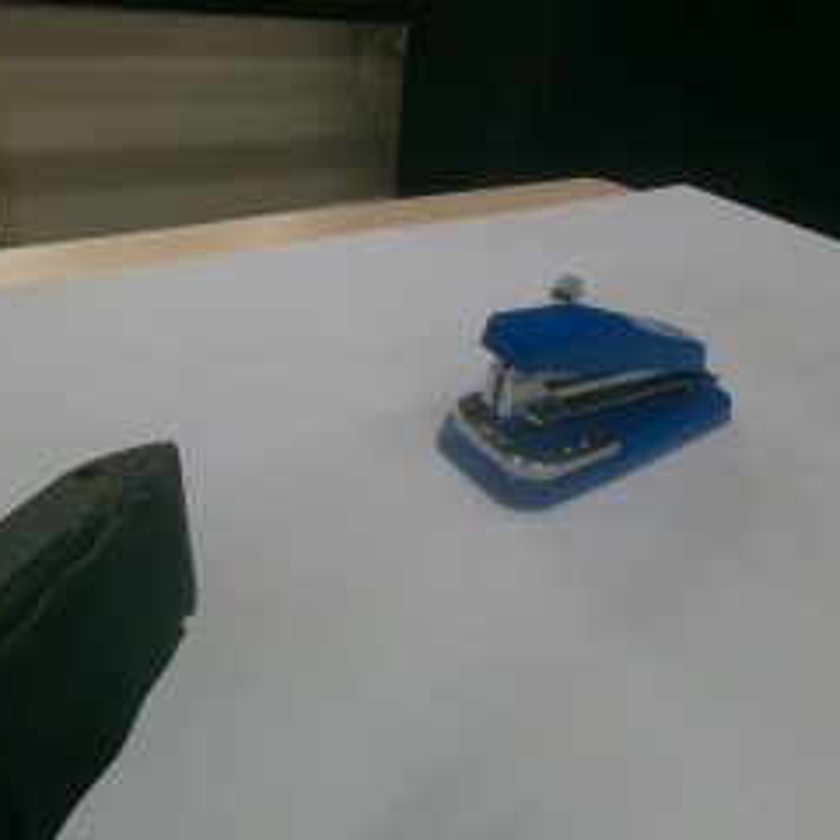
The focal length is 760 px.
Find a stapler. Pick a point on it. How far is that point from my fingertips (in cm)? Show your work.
Where the fingertips would meet: pixel (537, 470), depth ≈ 11.4 cm
Stapler: pixel (600, 393), depth ≈ 29.7 cm
Ahead = object depth - fingertip depth = 29.7 - 11.4 = 18.3 cm
Right of the fingertips ≈ 4.0 cm
Down from the fingertips ≈ -1.8 cm
Straight-line distance = √(ahead² + right² + down²) = √(18.3² + 4.0² + (-1.8)²) = 18.8 cm
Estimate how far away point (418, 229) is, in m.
0.502
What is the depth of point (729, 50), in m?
1.002
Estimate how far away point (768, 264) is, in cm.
53.4
